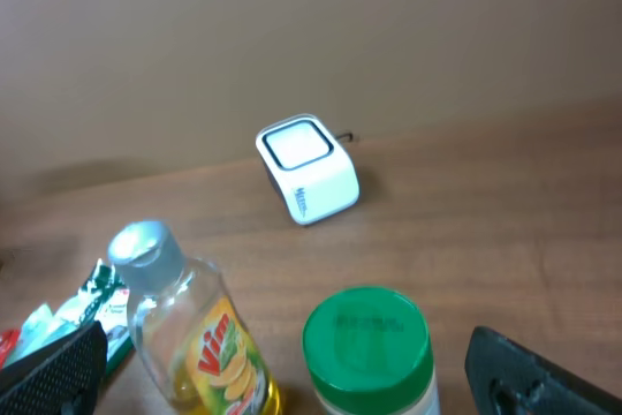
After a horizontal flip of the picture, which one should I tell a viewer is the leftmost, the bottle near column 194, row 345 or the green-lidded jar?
The green-lidded jar
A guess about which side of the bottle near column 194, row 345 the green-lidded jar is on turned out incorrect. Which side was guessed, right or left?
Left
